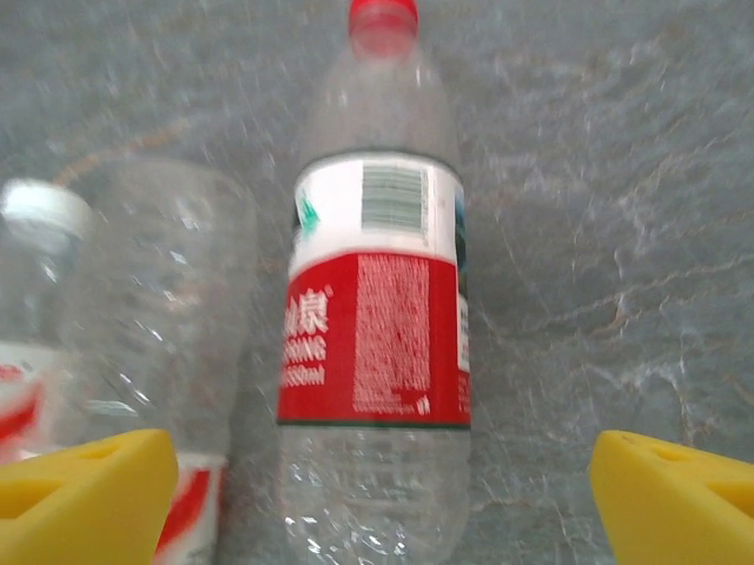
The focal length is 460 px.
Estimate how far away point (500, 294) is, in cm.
19.5
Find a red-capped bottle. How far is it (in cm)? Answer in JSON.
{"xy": [372, 409], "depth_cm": 13.0}
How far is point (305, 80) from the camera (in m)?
0.25
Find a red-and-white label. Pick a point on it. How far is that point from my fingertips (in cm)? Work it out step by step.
Where the fingertips would meet: pixel (383, 451), depth ≈ 9.3 cm
Red-and-white label: pixel (375, 352), depth ≈ 13.5 cm
Forward = object depth − fingertip depth = 13.5 − 9.3 = 4.2 cm
Right of the fingertips ≈ -0.2 cm
Down from the fingertips ≈ -1.4 cm
Straight-line distance = √(forward² + right² + down²) = √(4.2² + (-0.2)² + (-1.4)²) = 4.4 cm
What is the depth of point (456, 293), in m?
0.15
